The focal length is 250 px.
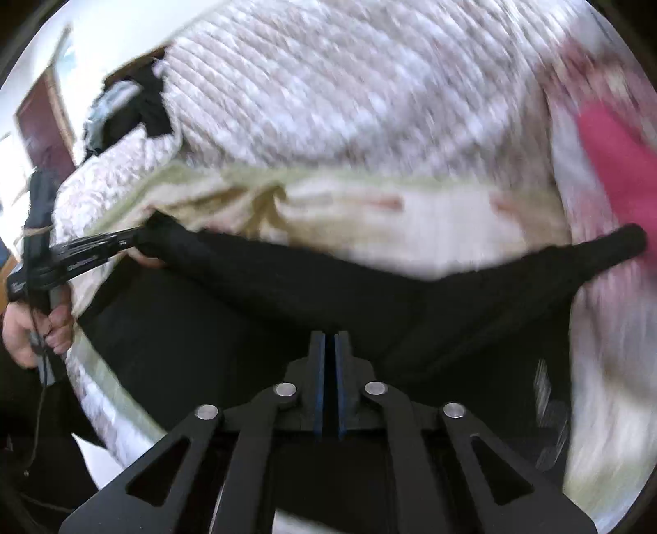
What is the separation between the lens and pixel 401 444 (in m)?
0.05

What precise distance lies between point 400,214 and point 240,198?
282 millimetres

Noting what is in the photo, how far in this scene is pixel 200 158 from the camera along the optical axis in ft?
1.85

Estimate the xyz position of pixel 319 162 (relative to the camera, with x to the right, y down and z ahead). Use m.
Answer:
(-0.014, -0.221, 0.459)

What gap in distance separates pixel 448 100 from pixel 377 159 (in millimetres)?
178

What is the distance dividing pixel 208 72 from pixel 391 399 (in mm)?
701

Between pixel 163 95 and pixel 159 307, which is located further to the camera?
pixel 163 95

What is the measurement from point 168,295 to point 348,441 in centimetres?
29.1

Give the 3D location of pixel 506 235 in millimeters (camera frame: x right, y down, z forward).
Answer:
(212, -47, 239)

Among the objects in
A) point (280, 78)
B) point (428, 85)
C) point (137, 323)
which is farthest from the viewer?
point (280, 78)

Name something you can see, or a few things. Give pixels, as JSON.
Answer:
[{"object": "pants", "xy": [288, 296]}]

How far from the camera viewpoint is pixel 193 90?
443mm

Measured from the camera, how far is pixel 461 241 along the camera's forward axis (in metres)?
0.26

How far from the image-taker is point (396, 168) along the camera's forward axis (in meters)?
0.43

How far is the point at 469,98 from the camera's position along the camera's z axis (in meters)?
0.29

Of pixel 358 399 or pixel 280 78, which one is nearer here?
pixel 358 399

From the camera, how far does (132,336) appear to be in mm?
237

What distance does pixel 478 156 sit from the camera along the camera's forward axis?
0.34 metres
